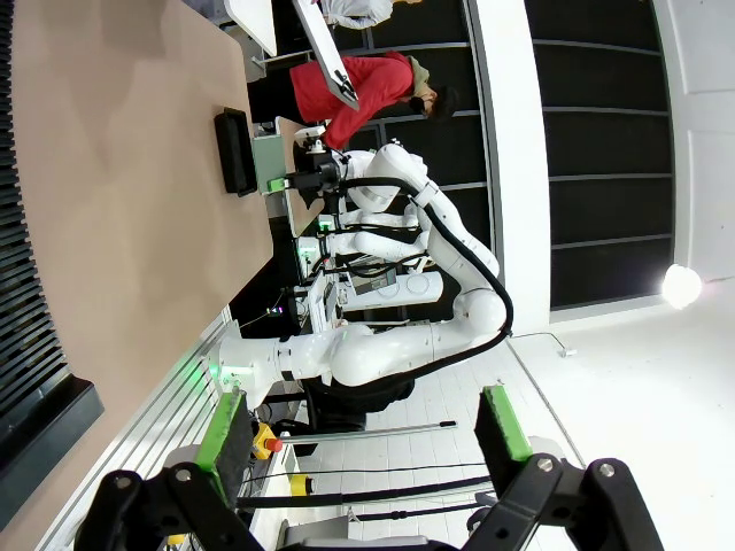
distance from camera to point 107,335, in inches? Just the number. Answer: 15.3
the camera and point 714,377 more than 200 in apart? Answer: no
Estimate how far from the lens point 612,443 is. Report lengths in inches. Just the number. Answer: 116.4
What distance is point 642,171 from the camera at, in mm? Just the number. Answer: 4468
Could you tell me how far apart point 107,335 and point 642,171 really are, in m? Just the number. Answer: 5.825
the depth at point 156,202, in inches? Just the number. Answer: 20.7
